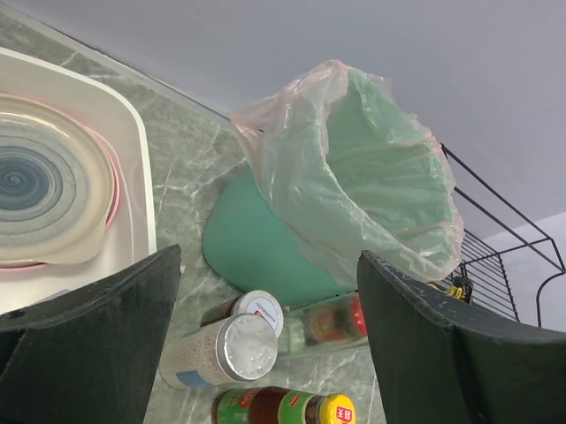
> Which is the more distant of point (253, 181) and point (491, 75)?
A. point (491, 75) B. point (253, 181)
A
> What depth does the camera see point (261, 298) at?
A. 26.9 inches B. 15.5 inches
B
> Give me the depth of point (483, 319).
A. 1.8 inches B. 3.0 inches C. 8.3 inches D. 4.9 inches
B
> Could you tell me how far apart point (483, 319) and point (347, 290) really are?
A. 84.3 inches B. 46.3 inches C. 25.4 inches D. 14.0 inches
D
